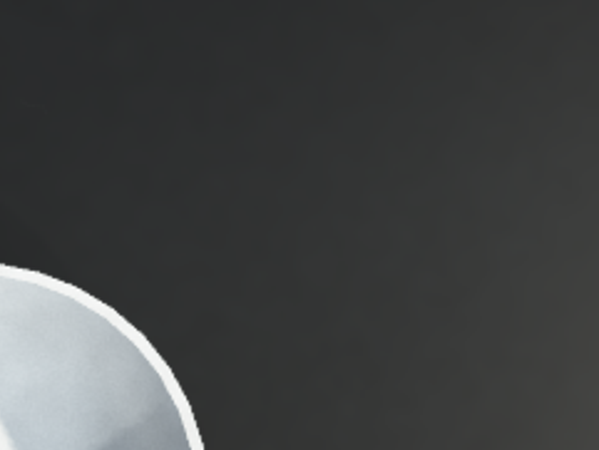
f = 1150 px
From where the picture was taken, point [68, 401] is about 31 cm away.
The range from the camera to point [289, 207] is 35 cm.
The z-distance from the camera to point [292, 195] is 35 cm.
